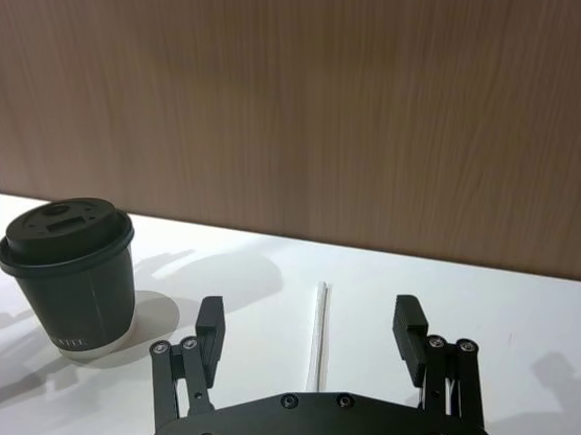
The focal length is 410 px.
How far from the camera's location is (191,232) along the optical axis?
490mm

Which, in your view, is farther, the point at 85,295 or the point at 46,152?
the point at 46,152

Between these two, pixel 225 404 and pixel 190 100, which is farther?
pixel 190 100

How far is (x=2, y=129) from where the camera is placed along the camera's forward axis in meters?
0.542

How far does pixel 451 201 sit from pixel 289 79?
194 mm

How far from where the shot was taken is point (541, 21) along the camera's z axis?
0.309 m

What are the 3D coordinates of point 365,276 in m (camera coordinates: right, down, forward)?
(0.074, 0.058, 0.405)

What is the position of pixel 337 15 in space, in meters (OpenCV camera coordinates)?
(0.040, -0.173, 0.352)

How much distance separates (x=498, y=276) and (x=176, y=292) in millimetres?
313

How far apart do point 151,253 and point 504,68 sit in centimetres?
38.1

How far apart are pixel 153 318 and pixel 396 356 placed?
0.205m

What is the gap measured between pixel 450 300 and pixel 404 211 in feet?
0.319

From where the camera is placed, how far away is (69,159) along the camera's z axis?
0.530m

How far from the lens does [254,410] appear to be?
11.4 centimetres

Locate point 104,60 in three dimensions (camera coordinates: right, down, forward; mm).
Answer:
(-203, -172, 444)

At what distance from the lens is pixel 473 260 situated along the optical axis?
418 mm

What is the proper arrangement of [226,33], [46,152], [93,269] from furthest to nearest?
[46,152], [226,33], [93,269]

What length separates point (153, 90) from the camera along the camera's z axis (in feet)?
1.455

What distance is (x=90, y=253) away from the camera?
0.268 m

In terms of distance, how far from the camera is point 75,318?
285 millimetres

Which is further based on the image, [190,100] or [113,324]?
[190,100]

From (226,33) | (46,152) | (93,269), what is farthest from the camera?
(46,152)

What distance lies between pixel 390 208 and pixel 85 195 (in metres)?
0.404
